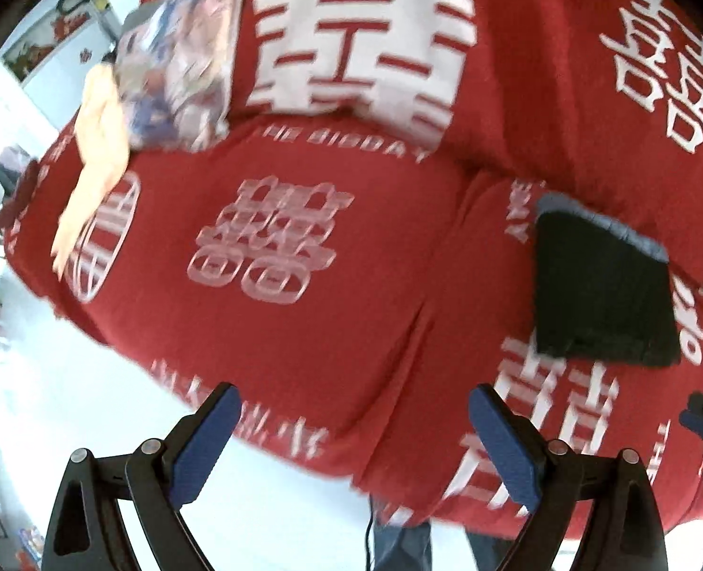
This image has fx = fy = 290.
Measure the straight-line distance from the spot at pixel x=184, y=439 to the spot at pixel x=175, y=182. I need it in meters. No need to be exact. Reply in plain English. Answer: 0.47 m
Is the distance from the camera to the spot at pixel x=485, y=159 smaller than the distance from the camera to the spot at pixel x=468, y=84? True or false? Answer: False
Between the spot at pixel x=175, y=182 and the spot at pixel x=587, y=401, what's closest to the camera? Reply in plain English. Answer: The spot at pixel x=587, y=401, I think.
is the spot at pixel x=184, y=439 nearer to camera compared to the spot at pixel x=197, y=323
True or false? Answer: True
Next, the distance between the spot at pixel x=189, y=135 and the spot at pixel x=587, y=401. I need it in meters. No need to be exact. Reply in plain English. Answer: Best guess: 0.70 m.
